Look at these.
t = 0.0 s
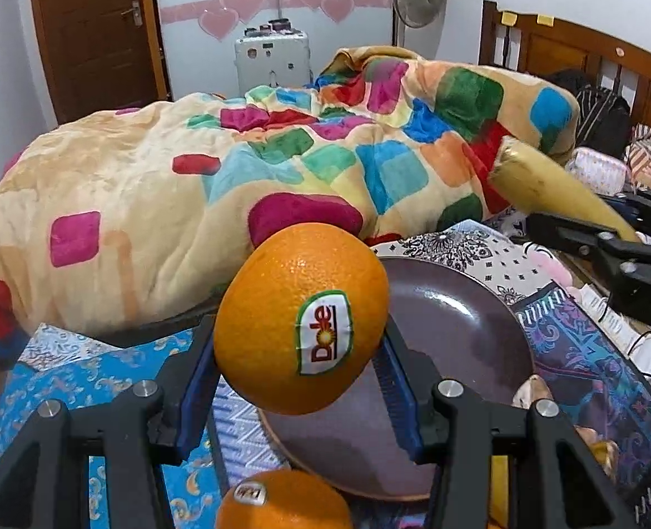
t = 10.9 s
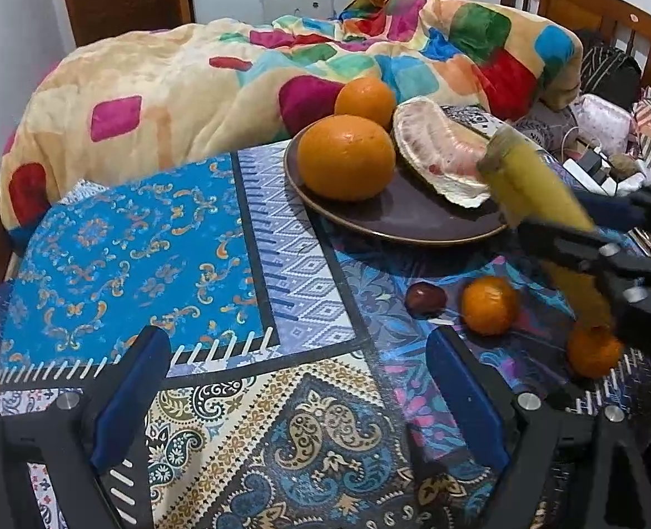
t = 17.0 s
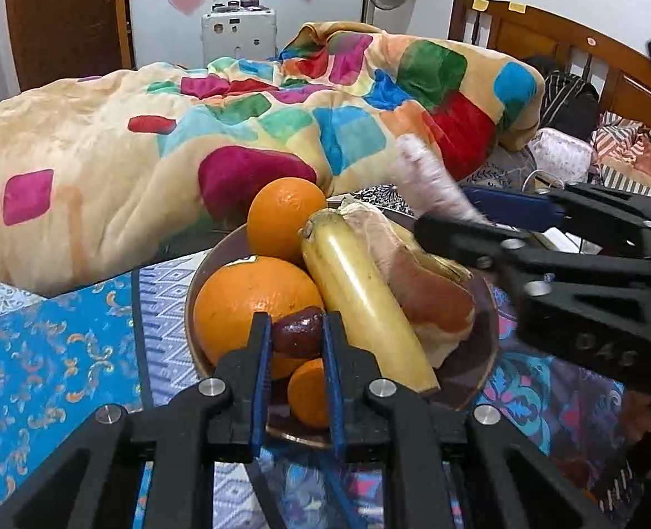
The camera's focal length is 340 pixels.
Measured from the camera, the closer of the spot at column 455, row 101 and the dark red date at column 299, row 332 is the dark red date at column 299, row 332.
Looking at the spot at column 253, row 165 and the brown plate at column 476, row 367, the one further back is the spot at column 253, row 165.
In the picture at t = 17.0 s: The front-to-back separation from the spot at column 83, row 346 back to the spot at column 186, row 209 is 0.191 m.
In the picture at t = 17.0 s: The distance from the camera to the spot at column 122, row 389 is 0.168 m.
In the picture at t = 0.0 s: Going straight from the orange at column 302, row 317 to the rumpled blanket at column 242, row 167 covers 0.423 m.
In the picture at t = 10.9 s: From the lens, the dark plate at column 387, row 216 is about 0.231 m away.
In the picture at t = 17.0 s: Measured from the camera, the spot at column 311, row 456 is 0.154 m away.
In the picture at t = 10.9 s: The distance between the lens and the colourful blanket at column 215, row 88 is 0.464 m.
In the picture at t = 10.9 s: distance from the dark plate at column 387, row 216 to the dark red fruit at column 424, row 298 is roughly 0.071 m
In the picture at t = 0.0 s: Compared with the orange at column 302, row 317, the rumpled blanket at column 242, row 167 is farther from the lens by 0.379 m.
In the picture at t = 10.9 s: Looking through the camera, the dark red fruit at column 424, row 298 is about 0.183 m away.
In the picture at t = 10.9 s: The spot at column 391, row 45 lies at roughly 0.595 m from the camera.
